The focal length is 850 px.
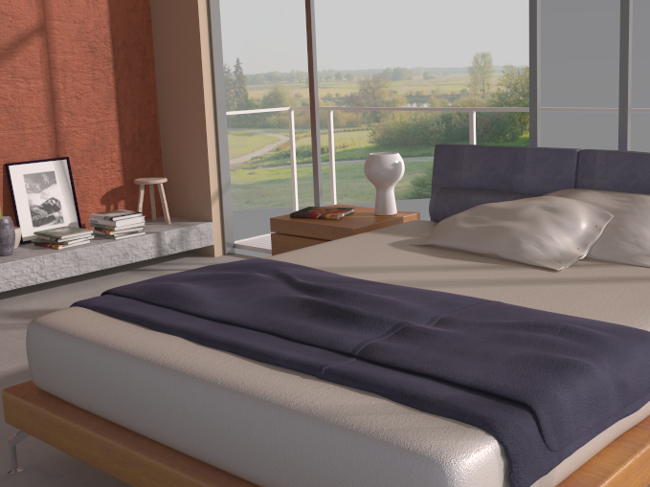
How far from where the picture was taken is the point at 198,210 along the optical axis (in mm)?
6546

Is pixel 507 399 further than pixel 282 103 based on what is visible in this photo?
No

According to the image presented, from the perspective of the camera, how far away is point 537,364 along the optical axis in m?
2.17

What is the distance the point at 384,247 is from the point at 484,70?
2074cm

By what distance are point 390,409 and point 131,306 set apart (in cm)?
129

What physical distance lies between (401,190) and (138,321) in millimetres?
21361

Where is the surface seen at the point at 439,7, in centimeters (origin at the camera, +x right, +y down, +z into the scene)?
(316, -652, 2304)

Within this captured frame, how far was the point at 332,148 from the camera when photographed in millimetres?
6669

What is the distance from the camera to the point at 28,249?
5.72 metres

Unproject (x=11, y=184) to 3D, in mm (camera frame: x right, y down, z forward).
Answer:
(-2115, -405, 5867)

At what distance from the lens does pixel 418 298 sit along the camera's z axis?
114 inches

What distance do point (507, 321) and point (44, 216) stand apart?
4.31 metres

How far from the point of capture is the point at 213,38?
6.23m

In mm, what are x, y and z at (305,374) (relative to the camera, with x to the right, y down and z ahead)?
(-50, 349, 2287)

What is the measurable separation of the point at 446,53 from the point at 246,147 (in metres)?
6.14

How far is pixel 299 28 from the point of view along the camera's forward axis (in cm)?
2273

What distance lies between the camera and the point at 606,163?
3832mm

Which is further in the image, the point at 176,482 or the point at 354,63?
the point at 354,63

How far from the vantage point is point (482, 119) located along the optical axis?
23808 mm

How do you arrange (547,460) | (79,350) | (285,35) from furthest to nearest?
(285,35) → (79,350) → (547,460)

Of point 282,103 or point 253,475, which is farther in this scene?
point 282,103

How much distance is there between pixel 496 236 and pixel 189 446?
167 cm

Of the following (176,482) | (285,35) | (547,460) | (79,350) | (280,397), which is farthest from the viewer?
(285,35)
